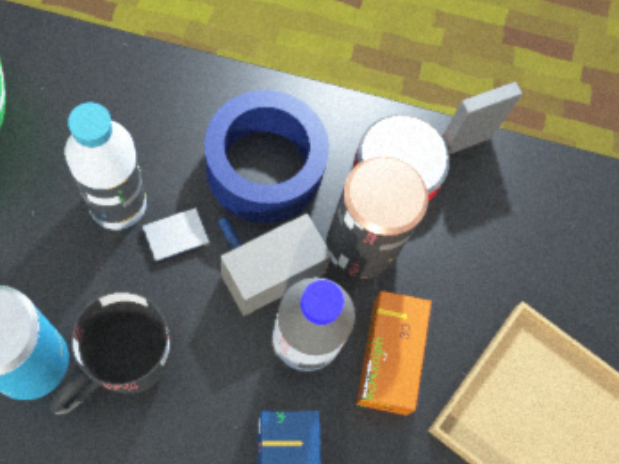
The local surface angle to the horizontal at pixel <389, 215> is 0 degrees.
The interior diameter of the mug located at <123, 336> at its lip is 3 inches.
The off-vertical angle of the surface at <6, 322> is 90 degrees.
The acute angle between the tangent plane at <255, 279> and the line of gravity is 90 degrees.
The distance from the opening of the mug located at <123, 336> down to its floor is 3 inches.
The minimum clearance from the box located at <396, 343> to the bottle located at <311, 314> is 1 inch.
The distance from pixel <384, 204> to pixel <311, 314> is 4 inches.
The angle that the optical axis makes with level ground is 69 degrees.
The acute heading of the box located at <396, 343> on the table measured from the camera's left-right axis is 79 degrees.
